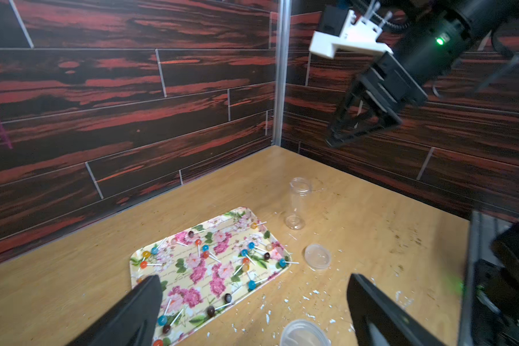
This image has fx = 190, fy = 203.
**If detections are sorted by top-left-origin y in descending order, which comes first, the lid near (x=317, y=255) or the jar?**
The lid.

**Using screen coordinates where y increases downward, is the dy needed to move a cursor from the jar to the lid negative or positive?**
Positive.

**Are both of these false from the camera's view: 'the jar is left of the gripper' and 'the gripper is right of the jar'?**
Yes.

